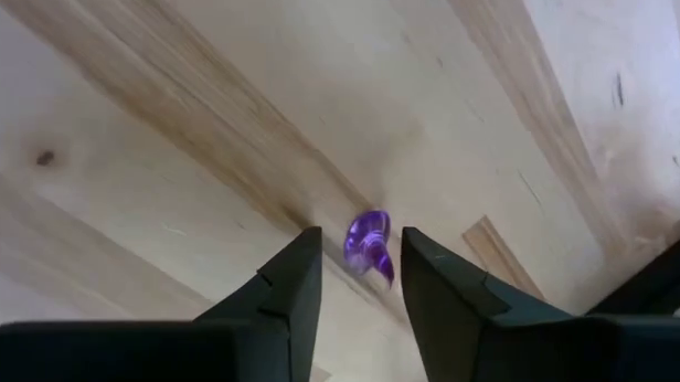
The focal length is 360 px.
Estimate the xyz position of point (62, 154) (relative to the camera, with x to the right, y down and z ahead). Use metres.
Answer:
(-0.068, -0.009, 0.086)

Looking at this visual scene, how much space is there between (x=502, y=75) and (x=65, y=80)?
0.12 metres

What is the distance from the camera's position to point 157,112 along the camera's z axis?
0.09m

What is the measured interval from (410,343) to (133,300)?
0.345 ft

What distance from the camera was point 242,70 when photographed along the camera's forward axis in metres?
0.09

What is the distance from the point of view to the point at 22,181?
87mm

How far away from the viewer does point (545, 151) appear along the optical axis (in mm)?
127

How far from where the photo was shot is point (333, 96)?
0.10m

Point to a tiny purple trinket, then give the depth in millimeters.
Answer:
(370, 246), 120 millimeters

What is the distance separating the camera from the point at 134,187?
9.4cm

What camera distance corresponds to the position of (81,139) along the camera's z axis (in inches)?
3.40

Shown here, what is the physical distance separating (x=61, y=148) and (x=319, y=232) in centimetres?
6.8

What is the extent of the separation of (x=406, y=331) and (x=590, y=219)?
0.09 metres

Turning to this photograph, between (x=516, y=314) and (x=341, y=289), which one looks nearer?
(x=516, y=314)

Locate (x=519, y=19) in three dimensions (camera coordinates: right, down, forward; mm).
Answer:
(52, -50, 104)

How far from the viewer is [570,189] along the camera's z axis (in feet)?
0.45

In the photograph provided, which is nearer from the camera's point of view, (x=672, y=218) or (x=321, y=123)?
(x=321, y=123)

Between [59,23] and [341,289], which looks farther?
[341,289]
